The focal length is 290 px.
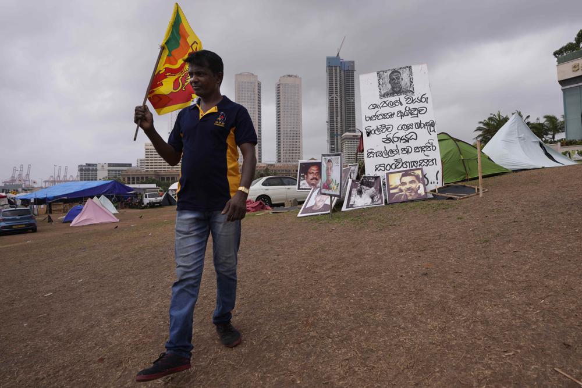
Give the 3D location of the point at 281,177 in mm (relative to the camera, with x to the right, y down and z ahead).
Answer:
(-392, -666, 11992)

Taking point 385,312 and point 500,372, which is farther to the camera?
point 385,312

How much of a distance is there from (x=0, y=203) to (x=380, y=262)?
31301mm

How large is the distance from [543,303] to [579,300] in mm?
230

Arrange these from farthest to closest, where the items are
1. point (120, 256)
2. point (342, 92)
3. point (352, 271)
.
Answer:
point (342, 92), point (120, 256), point (352, 271)

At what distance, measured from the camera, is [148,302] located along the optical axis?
2.85m

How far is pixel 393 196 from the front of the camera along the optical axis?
7.27 meters

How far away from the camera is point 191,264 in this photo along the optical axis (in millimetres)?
1753

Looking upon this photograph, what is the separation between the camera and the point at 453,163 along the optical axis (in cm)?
971

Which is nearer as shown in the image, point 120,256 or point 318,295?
point 318,295

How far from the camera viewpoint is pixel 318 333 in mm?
2002

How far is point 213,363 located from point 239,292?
1118 millimetres

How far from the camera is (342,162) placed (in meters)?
6.74

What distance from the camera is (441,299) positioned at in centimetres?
227

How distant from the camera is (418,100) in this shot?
7.55 m

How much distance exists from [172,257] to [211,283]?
171 centimetres

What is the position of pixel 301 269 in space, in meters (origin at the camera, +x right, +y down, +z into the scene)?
(0.12, 0.87, 3.36)

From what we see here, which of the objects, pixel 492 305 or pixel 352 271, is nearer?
pixel 492 305

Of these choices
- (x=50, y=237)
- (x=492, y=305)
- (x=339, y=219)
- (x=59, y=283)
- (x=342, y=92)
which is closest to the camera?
(x=492, y=305)

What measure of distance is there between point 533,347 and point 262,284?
2.19 meters

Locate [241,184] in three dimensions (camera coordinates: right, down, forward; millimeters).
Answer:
(-309, -62, 1843)

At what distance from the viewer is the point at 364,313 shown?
7.23 ft

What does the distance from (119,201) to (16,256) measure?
26812 mm
